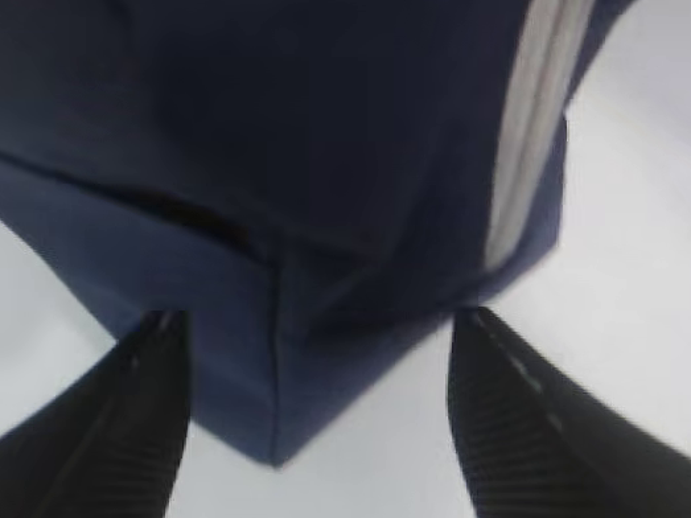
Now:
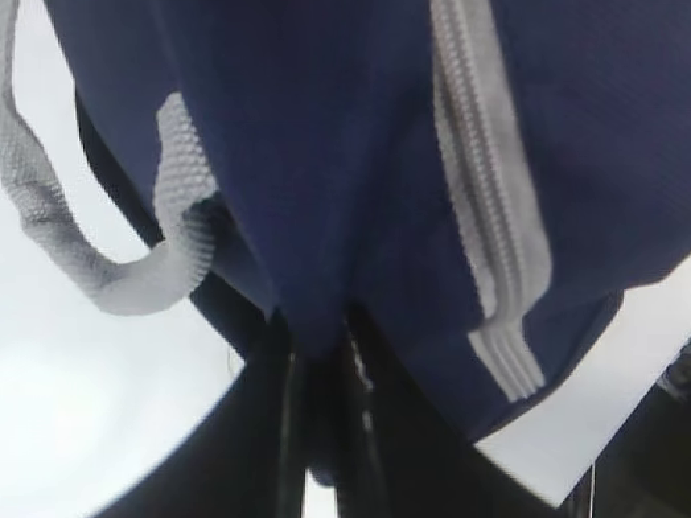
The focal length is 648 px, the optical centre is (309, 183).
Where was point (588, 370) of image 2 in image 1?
out of view
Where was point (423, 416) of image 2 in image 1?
on the gripper
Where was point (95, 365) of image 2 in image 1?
out of view
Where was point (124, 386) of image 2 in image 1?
out of view
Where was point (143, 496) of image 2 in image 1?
on the gripper
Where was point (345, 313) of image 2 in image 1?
on the gripper
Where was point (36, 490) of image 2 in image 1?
out of view
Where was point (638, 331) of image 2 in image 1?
out of view
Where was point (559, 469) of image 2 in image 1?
out of view
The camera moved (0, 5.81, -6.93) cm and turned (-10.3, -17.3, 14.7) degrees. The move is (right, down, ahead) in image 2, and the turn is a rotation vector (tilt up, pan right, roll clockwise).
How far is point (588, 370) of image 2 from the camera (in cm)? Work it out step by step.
In image 1: out of view, so can't triangulate
Estimated depth ~ 31.0 cm
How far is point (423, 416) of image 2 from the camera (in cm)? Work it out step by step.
In image 1: it moves with the camera, so can't triangulate
Estimated depth ~ 8.1 cm
